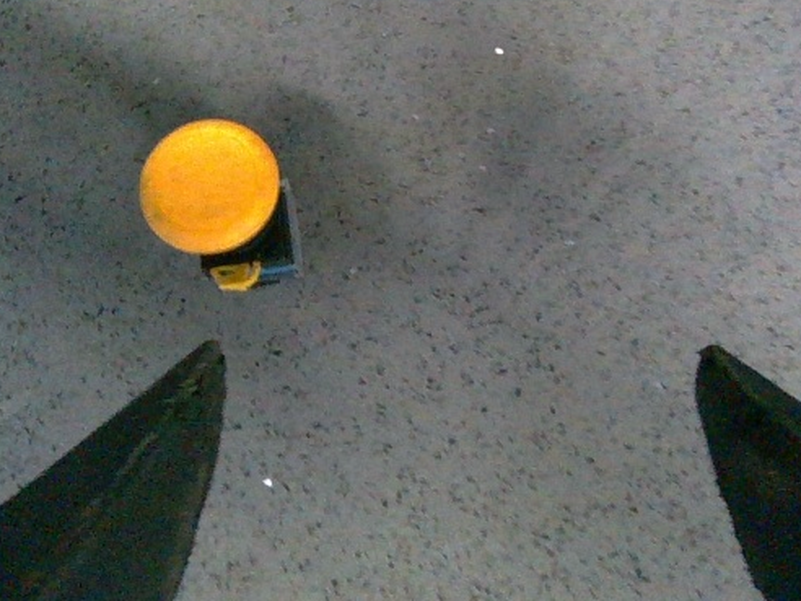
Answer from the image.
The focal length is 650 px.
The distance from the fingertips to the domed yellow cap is 0.093 m.
